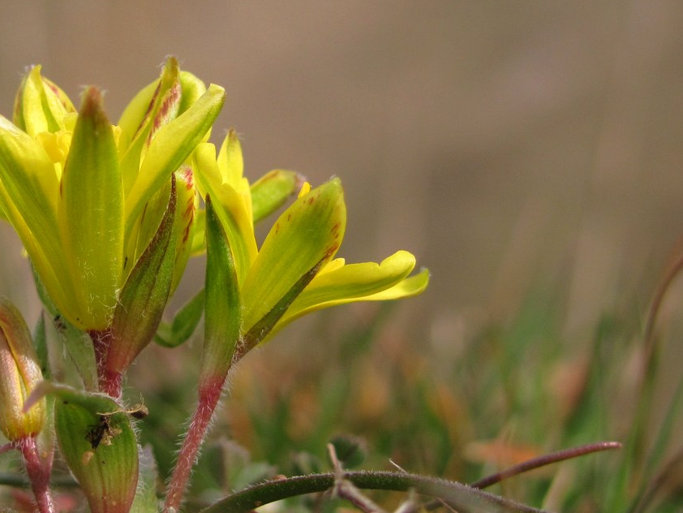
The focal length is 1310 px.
How far do you reckon the narrow green leaf @ (145, 292) is from the hairy stem @ (190, 450)? (in centimetres) Roughly is fine. Answer: 1 centimetre.
Guess how far the hairy stem @ (190, 450) is from the lens. (in centimetres) Roughly is fine. Answer: 8 centimetres.
From the camera, how far is the spot at pixel (105, 153)? (in centimetres) Roughly is fine. Answer: 7 centimetres.
Straight-line distance, the spot at pixel (105, 153) to the spot at pixel (48, 256)? (in centimetres) Roughly is fine. Answer: 1 centimetre.
